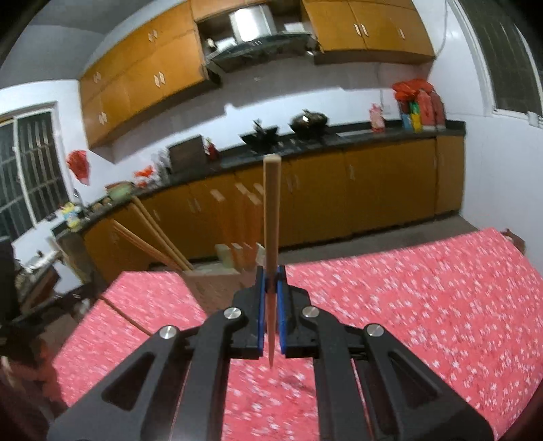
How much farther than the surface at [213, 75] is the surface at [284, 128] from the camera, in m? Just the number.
0.34
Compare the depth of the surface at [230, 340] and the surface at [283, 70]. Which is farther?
surface at [283, 70]
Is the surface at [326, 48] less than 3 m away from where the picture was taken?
yes
